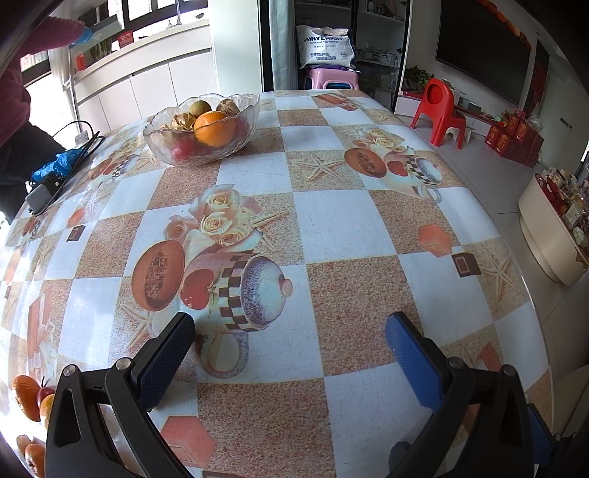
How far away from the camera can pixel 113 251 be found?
14.0 centimetres

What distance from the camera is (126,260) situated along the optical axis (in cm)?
13.5

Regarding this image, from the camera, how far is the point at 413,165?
0.644 feet

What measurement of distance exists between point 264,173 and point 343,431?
19.2 cm

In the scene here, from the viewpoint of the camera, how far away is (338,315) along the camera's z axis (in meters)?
0.116

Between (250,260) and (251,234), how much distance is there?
0.021m

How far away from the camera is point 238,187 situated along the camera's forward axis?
0.581ft

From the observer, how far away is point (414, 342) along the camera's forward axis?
0.257 ft

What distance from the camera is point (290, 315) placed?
0.381 feet

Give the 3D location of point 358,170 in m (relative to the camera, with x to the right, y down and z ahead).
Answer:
(0.063, -0.073, 0.190)

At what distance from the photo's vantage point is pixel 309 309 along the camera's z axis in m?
0.118

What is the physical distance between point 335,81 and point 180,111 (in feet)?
4.222

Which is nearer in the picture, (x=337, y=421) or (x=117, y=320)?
(x=337, y=421)

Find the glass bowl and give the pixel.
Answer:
[202,130]

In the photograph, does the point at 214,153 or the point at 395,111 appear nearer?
the point at 214,153

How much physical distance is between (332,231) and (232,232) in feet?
0.222

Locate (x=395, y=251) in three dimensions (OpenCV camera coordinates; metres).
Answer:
(0.070, 0.000, 0.139)

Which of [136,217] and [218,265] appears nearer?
[218,265]
